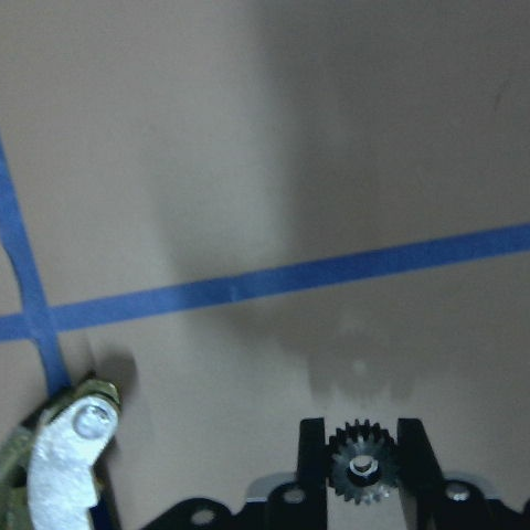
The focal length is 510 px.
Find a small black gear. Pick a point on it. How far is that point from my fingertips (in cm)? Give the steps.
Where the fingertips would meet: pixel (360, 450), depth ≈ 16.0 cm
Small black gear: pixel (363, 472), depth ≈ 12.8 cm
Forward = object depth - fingertip depth = 12.8 - 16.0 = -3.2 cm
Right of the fingertips ≈ -0.2 cm
Down from the fingertips ≈ -0.6 cm
Total distance = √(forward² + right² + down²) = √((-3.2)² + (-0.2)² + (-0.6)²) = 3.3 cm
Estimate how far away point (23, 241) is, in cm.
17.7
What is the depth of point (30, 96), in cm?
16.8
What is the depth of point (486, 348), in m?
0.186
